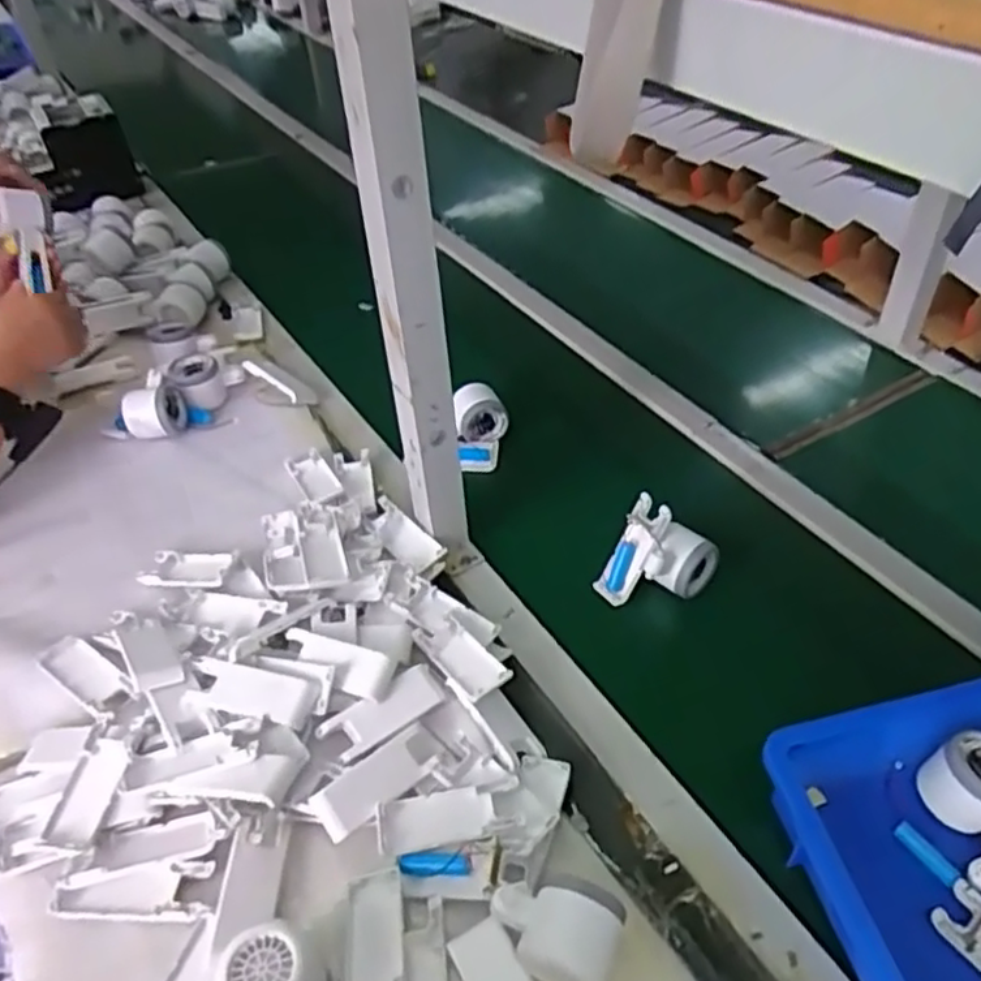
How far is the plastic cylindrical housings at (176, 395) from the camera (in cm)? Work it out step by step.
Endpoints: (115, 417), (239, 377)
Actual span ~ 15.6 cm
Apparent span = sqrt((239 - 115)**2 + (417 - 377)**2) = 130 px
Focal length ~ 820 px
Depth = focal length * actual span / apparent span = 820 * 15.6 / 130 = 98.4 cm
